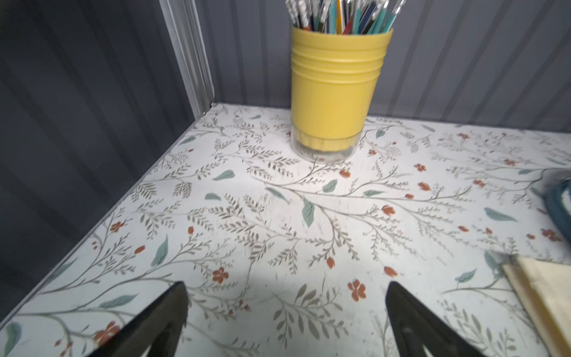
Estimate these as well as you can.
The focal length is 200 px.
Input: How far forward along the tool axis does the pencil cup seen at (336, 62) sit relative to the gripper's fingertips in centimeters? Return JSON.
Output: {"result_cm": 16.8}
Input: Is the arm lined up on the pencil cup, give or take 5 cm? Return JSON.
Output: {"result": false}
